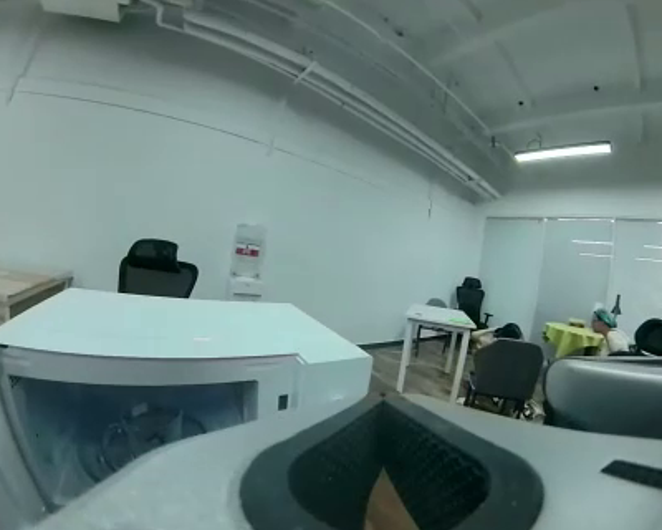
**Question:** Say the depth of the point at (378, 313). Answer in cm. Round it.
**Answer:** 313 cm.

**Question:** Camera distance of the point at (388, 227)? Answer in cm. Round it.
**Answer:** It's 309 cm away.

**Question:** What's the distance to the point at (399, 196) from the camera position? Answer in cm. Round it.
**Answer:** Close to 315 cm.

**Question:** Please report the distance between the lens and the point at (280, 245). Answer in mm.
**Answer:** It's about 2453 mm away.

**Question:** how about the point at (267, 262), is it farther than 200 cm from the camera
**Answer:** Yes

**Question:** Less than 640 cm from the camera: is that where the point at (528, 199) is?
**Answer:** Yes

